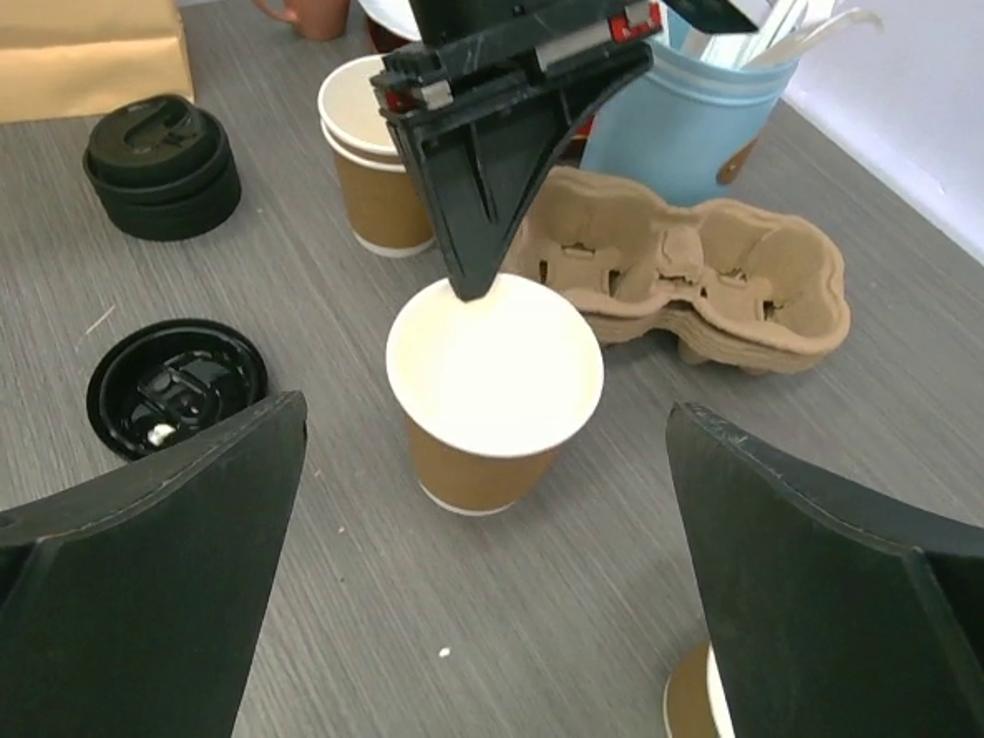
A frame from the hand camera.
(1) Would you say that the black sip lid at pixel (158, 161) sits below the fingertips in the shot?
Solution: No.
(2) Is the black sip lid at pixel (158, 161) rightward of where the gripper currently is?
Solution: no
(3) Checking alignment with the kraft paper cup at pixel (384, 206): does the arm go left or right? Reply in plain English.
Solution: To reach the kraft paper cup at pixel (384, 206), the hand has to go left.
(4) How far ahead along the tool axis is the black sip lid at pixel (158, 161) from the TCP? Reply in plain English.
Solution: The along-axis distance from the fingertips to the black sip lid at pixel (158, 161) works out to 25.4 cm.
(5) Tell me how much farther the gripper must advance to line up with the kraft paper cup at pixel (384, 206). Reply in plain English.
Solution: Along the tool axis, the kraft paper cup at pixel (384, 206) sits beyond the tool tip by 23.5 cm.
